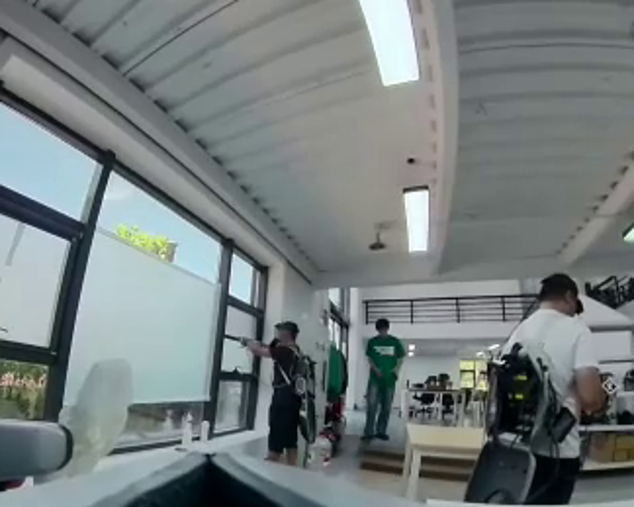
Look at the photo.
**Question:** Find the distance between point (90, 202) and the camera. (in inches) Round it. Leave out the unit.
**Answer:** 63

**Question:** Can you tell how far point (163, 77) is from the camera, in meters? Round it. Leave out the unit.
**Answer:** 1.66

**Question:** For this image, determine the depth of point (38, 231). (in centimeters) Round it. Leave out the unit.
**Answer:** 123

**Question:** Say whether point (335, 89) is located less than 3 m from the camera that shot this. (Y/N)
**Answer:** Y

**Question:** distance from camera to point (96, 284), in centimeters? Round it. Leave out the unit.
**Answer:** 161

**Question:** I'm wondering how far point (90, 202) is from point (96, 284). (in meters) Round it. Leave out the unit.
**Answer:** 0.58

